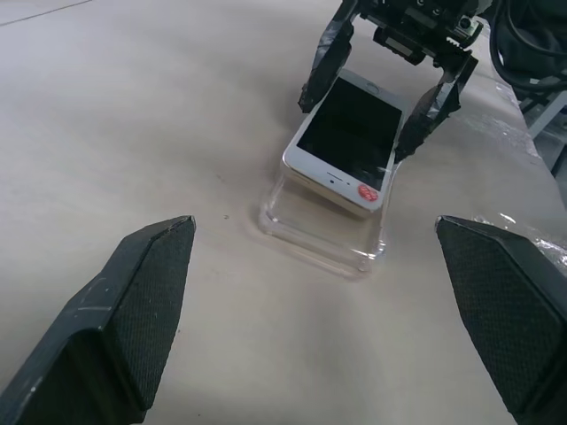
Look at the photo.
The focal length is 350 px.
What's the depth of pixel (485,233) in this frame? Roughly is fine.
Depth: 0.08 m.
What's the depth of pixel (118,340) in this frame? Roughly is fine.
Depth: 0.06 m.
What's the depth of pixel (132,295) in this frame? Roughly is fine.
Depth: 0.06 m.
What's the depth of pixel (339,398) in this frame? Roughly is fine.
Depth: 0.11 m.
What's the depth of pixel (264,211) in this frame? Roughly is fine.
Depth: 0.16 m.
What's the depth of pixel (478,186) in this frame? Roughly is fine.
Depth: 0.22 m.
